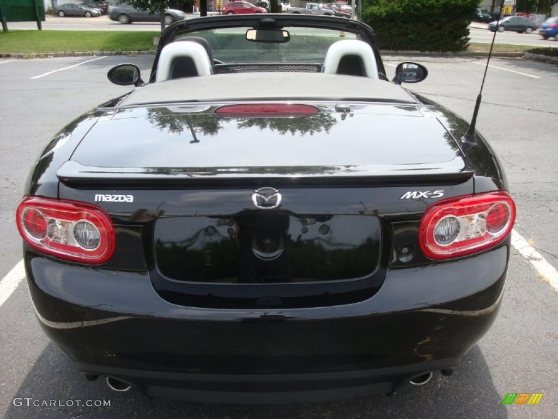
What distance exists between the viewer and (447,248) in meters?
1.74

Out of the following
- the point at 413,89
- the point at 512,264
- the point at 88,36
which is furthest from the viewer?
the point at 88,36

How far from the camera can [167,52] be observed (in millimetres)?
3275

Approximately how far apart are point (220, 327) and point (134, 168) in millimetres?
605

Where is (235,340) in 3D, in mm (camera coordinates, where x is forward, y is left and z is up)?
(1664, 144, -436)

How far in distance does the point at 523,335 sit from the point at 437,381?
2.41 feet

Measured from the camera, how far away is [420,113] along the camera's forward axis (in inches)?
92.6

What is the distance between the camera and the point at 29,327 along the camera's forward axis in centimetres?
286

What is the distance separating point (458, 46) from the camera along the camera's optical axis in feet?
67.4

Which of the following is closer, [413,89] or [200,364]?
[200,364]

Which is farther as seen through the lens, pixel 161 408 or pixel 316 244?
pixel 161 408

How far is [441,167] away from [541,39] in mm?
37111

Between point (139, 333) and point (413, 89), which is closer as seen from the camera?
point (139, 333)

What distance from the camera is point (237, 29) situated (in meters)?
4.38

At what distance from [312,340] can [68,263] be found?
889 mm

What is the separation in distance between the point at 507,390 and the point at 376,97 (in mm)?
1553

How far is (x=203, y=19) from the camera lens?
3762 millimetres

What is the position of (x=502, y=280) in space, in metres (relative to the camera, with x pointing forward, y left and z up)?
(1.85, -0.83, -0.26)

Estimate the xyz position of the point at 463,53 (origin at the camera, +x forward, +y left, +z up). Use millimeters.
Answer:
(20266, -7481, 6310)

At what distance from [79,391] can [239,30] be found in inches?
133

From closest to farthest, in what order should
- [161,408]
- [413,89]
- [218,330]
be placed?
[218,330], [161,408], [413,89]

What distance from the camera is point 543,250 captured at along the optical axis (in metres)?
3.86

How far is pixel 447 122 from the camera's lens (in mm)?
2246
